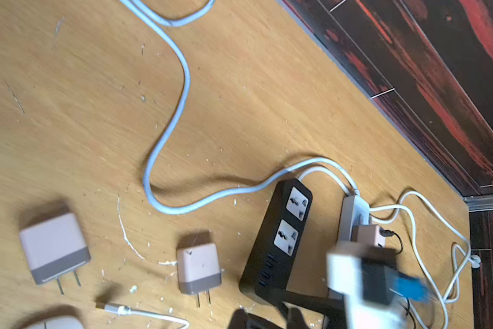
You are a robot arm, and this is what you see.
[request] With the gripper opened to 12 centimeters, will the black power strip fit between the fingers?
[reply] yep
[request] Next: overall length of the black power strip. Measure in cm. Leave out the unit.
[reply] 15.7
